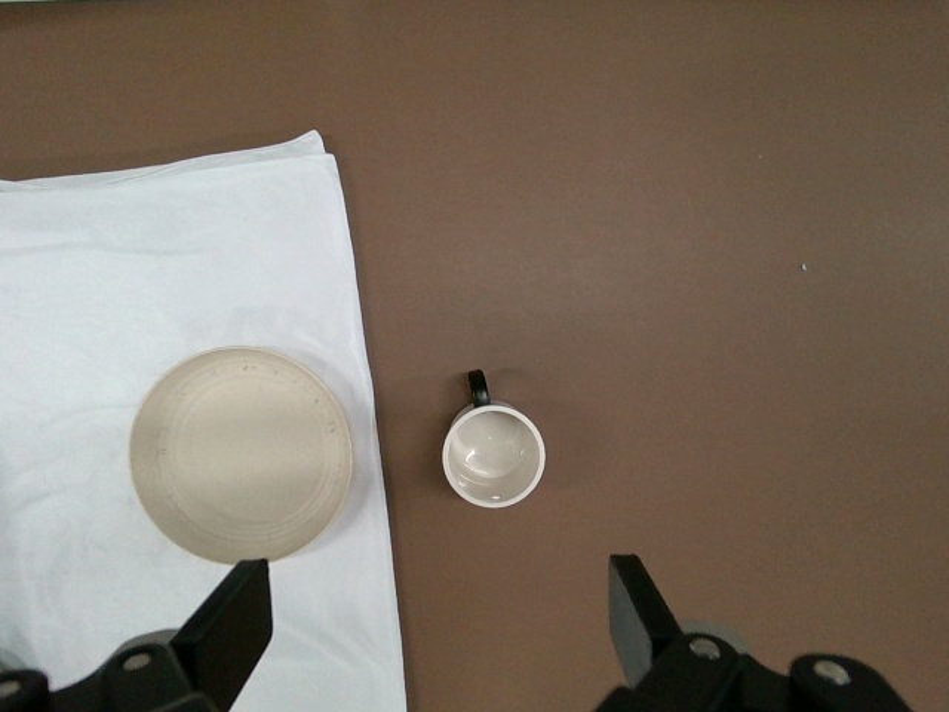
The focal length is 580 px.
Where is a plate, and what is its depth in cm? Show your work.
Position in the image: (242, 445)
Endpoints: (130, 465), (350, 443)
Span in pixels = √((350 - 130)² + (465 - 443)²) = 221 px
True span ≈ 22.2 cm
Depth = focal length · true span / span in pixels = 580 · 22.2 / 221 = 58.3 cm
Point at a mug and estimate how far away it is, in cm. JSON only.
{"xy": [493, 453], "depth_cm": 60.8}
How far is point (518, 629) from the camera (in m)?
0.628
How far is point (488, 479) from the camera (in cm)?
60.2
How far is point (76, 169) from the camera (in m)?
0.591
